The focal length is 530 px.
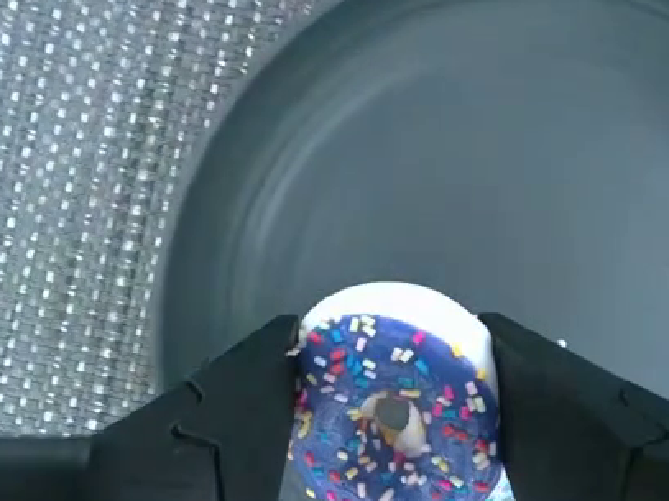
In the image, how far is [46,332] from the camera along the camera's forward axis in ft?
0.505

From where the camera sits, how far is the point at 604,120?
146mm

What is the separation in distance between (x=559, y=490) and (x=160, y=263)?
0.095 metres

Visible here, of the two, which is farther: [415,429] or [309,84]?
[309,84]

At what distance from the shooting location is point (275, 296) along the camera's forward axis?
143mm

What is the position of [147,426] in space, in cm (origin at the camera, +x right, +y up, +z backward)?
(-2.2, -2.1, -6.2)

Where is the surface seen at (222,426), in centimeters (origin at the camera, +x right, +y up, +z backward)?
(-1.3, -2.1, -6.3)

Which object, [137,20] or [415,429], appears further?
[137,20]

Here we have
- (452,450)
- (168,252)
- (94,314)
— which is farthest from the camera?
(94,314)

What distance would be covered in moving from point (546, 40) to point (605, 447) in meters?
0.118

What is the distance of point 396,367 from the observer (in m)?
0.088

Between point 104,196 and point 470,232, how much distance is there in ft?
0.345

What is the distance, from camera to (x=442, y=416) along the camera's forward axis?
8.9cm

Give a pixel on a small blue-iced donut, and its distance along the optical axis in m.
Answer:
[393,421], 0.092 m

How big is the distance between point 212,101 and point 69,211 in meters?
0.052

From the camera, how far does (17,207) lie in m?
0.155

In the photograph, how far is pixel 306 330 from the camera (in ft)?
0.315

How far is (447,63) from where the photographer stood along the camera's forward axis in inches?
5.63
